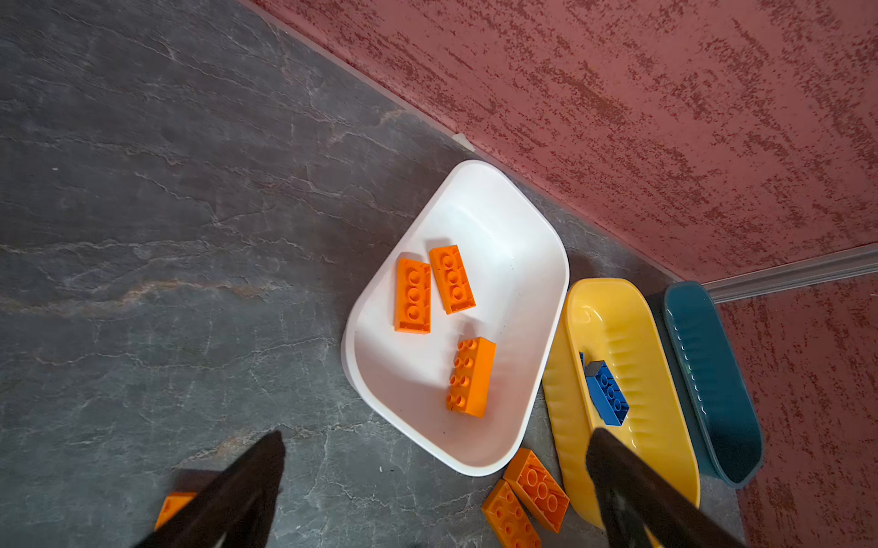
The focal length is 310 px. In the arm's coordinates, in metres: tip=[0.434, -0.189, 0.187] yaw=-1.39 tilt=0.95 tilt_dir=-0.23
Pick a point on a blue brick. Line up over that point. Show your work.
Blue brick: pixel (611, 404)
Going straight down, the gripper lands at: (319, 422)
Offset right in the image ~ 0.330 m
Offset up in the image ~ 0.010 m
Image right, in the arm's axes = (cos(yaw), sin(yaw)) = (cos(-1.39), sin(-1.39)) = (0.180, -0.984)
Image up, in the arm's axes = (-sin(yaw), cos(yaw)) = (0.984, 0.180)
Move = offset right * image right + offset up * image up = 0.330 * (0.180, -0.984) + 0.010 * (0.984, 0.180) = (0.069, -0.323) m
Goal = tip + move = (0.434, -0.189) + (0.069, -0.323) = (0.503, -0.512) m
Distance to move = sqrt(0.069**2 + (-0.323)**2) = 0.330 m
Lined up already (within 0.02 m)? 0.330 >= 0.02, so no
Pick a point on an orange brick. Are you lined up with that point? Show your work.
Orange brick: pixel (538, 489)
Going straight down, the gripper lands at: (319, 422)
Offset right in the image ~ 0.199 m
Offset up in the image ~ -0.058 m
Image right, in the arm's axes = (cos(yaw), sin(yaw)) = (cos(-1.39), sin(-1.39)) = (0.180, -0.984)
Image up, in the arm's axes = (-sin(yaw), cos(yaw)) = (0.984, 0.180)
Move = offset right * image right + offset up * image up = 0.199 * (0.180, -0.984) + (-0.058) * (0.984, 0.180) = (-0.021, -0.206) m
Goal = tip + move = (0.434, -0.189) + (-0.021, -0.206) = (0.413, -0.395) m
Distance to move = sqrt((-0.021)**2 + (-0.206)**2) = 0.207 m
Lined up (within 0.02 m)? 0.207 >= 0.02, so no
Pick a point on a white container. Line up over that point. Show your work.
White container: pixel (480, 213)
Going straight down, the gripper lands at: (319, 422)
Offset right in the image ~ 0.147 m
Offset up in the image ~ 0.202 m
Image right, in the arm's axes = (cos(yaw), sin(yaw)) = (cos(-1.39), sin(-1.39)) = (0.180, -0.984)
Image up, in the arm's axes = (-sin(yaw), cos(yaw)) = (0.984, 0.180)
Move = offset right * image right + offset up * image up = 0.147 * (0.180, -0.984) + 0.202 * (0.984, 0.180) = (0.225, -0.108) m
Goal = tip + move = (0.434, -0.189) + (0.225, -0.108) = (0.659, -0.297) m
Distance to move = sqrt(0.225**2 + (-0.108)**2) = 0.250 m
Lined up already (within 0.02 m)? 0.250 >= 0.02, so no
